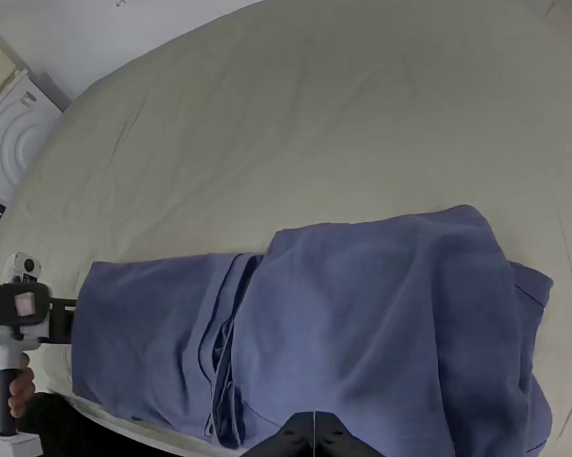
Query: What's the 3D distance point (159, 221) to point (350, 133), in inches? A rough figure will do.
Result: About 9 inches apart.
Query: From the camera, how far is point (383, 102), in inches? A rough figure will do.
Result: It's about 12 inches away.
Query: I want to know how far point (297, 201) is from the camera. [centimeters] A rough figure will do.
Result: About 27 centimeters from the camera.
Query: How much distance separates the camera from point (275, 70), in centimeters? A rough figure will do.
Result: I'd say 43 centimeters.
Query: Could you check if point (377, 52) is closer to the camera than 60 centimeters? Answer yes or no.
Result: yes
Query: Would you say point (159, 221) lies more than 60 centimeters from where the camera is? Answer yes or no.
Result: no
